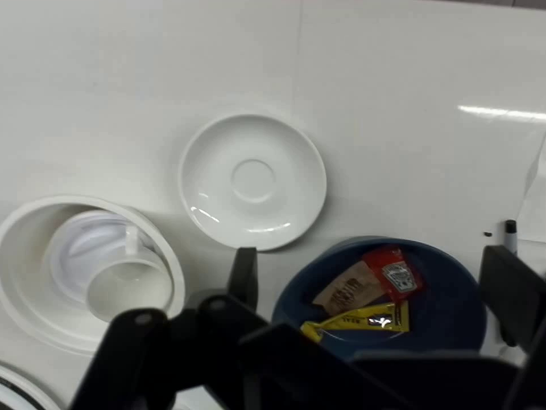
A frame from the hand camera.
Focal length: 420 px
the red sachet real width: 3.0 centimetres
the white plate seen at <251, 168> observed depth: 35.4 centimetres
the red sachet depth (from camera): 36.9 centimetres
